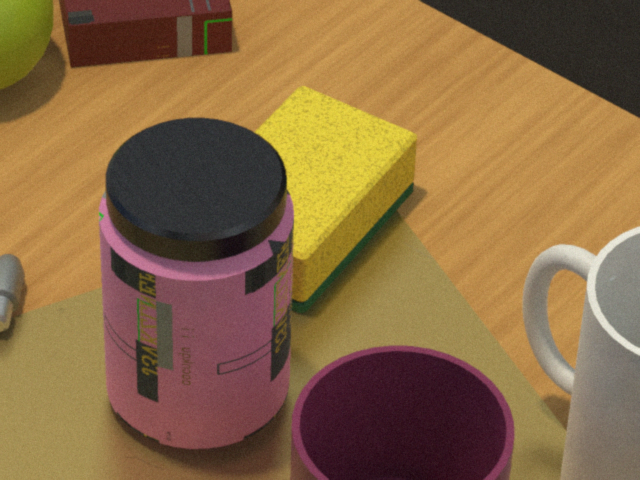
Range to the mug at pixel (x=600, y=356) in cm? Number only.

98.2

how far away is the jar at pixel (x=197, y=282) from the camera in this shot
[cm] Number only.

99.8

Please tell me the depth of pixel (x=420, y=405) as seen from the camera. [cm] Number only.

102.7

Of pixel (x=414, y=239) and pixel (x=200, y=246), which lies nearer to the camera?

pixel (x=200, y=246)

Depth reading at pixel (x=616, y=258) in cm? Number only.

101.0

